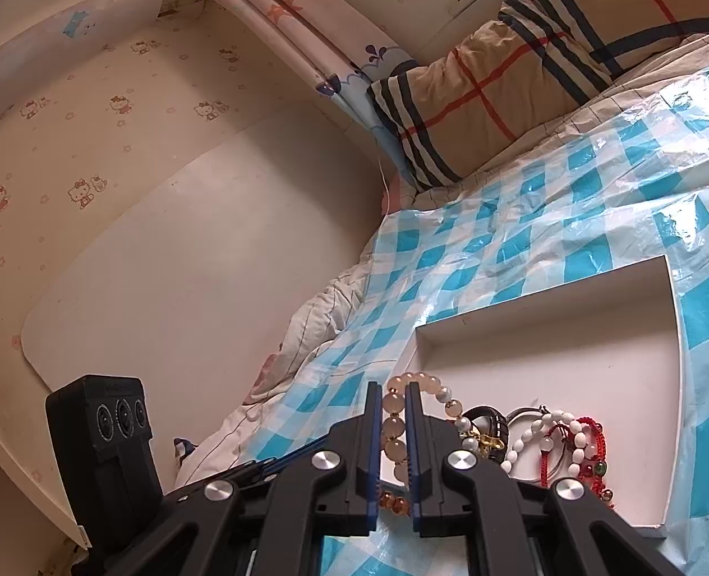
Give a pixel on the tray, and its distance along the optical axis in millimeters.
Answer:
(560, 348), 243 millimeters

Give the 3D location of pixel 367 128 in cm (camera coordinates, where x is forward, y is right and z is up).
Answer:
(100.5, 2.9, 50.3)

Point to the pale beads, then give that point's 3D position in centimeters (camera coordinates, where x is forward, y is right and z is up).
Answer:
(394, 430), at (11.4, 1.3, -5.0)

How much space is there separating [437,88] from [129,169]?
93.1 centimetres

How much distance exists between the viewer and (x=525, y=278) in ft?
1.204

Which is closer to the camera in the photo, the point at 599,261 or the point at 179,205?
the point at 599,261

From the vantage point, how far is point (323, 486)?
0.067 meters

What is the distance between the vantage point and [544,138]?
653mm

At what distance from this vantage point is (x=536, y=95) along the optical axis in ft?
2.115

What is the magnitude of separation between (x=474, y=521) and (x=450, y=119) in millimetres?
944

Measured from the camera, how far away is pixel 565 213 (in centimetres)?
39.6

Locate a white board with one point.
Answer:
[194, 281]

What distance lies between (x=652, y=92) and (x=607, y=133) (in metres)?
0.143

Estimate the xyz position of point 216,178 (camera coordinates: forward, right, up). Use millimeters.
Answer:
(1002, -444, 351)

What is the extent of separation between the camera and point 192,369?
0.801 metres

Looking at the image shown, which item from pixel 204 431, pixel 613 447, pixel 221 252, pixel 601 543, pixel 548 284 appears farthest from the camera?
pixel 221 252

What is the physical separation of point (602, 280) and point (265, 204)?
1.008 m

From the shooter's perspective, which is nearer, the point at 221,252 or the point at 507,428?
the point at 507,428

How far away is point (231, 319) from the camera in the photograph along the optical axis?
903mm

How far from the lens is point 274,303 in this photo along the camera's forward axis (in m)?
0.981
